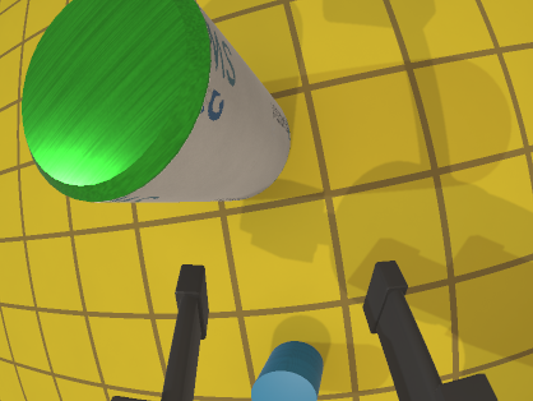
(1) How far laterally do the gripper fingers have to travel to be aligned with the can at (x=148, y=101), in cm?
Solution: left 3.8 cm
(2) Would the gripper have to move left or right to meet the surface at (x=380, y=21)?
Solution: right
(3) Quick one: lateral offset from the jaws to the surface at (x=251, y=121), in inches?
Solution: left 0.6 in
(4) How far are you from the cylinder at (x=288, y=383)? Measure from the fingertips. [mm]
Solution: approx. 57 mm
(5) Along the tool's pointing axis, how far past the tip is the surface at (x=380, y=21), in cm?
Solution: approx. 10.4 cm
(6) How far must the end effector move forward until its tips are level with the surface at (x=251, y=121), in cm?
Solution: approx. 1.3 cm
